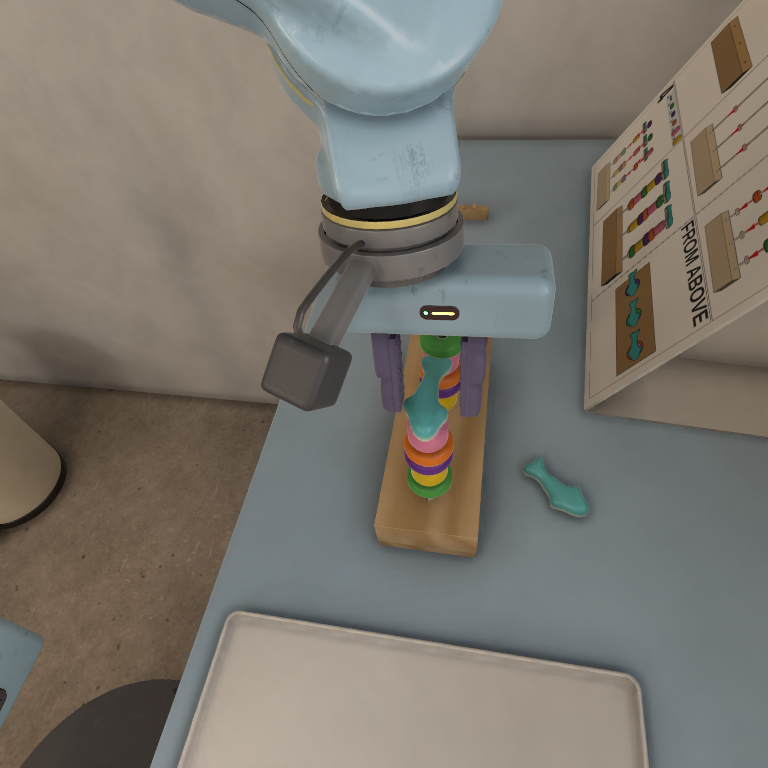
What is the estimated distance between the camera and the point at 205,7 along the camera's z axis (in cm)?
18.6

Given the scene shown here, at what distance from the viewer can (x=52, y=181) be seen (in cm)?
106.7

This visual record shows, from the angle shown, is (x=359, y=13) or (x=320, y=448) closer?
(x=359, y=13)

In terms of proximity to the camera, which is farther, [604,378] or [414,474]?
[604,378]

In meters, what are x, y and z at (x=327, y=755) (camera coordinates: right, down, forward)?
(-0.038, 0.249, 0.363)

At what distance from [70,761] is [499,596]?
84.3 cm

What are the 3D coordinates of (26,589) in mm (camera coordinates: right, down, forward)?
(-854, 491, 1294)

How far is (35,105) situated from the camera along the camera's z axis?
3.090ft

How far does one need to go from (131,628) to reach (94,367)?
75.5 centimetres

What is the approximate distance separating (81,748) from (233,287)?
88.4 cm

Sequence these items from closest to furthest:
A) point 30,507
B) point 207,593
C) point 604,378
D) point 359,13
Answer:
point 359,13 < point 604,378 < point 207,593 < point 30,507

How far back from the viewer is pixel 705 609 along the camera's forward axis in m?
0.400

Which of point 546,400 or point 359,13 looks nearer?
point 359,13

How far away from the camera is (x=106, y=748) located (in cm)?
85.9

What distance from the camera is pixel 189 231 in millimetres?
1109

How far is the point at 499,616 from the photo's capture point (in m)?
0.410

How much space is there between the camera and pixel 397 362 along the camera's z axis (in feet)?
1.001

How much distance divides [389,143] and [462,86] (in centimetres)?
68.7

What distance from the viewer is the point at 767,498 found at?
0.448m

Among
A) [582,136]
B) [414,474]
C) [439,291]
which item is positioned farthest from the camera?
[582,136]

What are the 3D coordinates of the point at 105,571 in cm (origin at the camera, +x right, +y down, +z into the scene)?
(-67.0, 45.1, 130.4)

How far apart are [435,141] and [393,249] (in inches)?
1.81

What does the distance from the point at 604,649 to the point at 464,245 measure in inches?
12.17
